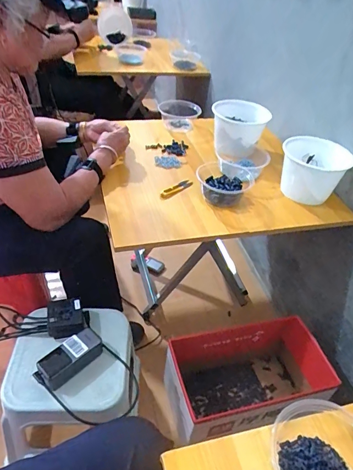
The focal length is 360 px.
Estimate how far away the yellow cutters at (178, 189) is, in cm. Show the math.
Endpoints: (160, 197), (191, 181)
Real size ≈ 9.0 cm
Apparent size = √((191 - 160)² + (197 - 181)²) = 35 px
Distance = focal length × real size / apparent size = 360 × 9.0 / 35 = 92.6 cm
